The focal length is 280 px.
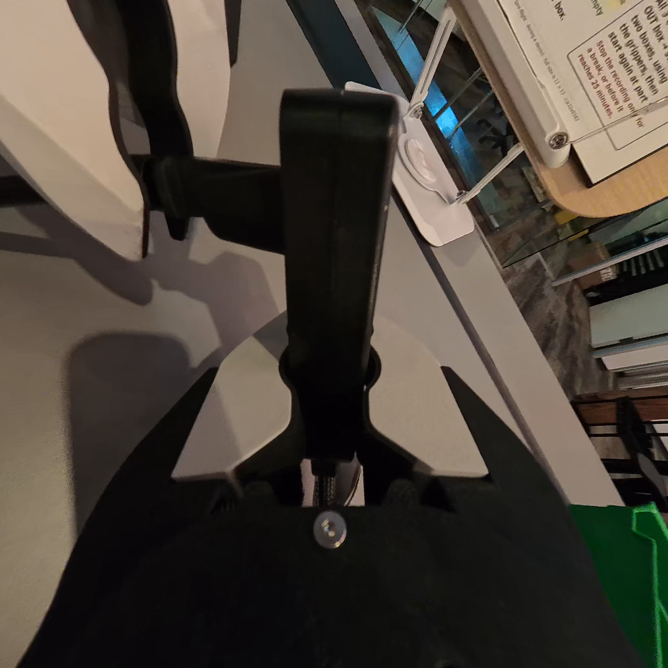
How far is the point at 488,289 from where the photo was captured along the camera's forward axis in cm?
39.7

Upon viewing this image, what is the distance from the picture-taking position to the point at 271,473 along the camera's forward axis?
2.78 inches

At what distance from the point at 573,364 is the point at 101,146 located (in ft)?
11.90

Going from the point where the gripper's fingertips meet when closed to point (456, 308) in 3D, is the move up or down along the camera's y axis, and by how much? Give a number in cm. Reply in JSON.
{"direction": "up", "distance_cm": 2.4}

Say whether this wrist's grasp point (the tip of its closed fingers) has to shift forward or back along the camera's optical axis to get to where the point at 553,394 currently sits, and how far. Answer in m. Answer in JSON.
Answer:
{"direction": "forward", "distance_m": 0.270}

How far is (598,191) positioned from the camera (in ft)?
0.75

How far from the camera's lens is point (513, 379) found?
1.179 feet

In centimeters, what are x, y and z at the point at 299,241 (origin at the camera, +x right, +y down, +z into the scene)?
(-0.8, -2.2, 6.6)

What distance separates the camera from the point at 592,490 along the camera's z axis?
1.296 ft

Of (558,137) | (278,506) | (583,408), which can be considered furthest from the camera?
(583,408)

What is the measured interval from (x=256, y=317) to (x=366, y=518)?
5.86 inches

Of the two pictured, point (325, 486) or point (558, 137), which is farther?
point (558, 137)

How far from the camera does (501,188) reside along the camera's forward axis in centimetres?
319.3

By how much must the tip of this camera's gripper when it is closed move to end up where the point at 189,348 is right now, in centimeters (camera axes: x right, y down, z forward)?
(-7.8, 1.4, 0.8)

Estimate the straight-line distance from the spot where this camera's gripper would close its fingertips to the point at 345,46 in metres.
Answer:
0.43

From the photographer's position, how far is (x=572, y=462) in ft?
1.27

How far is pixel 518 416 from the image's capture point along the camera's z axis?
1.111 feet

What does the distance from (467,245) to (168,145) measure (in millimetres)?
403

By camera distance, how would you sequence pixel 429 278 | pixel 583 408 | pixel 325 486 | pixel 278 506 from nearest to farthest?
pixel 278 506, pixel 325 486, pixel 429 278, pixel 583 408

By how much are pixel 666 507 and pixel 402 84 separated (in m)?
3.21

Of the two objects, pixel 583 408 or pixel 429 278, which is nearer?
pixel 429 278

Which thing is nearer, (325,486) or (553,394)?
(325,486)

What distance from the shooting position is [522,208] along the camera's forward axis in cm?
344.3

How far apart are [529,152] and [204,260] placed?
28.0cm

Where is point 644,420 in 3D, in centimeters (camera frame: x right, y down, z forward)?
(234.3, 65.4, 211.3)

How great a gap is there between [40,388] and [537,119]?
353 millimetres

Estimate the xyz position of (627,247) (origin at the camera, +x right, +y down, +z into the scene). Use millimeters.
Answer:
(4102, -1213, 3917)
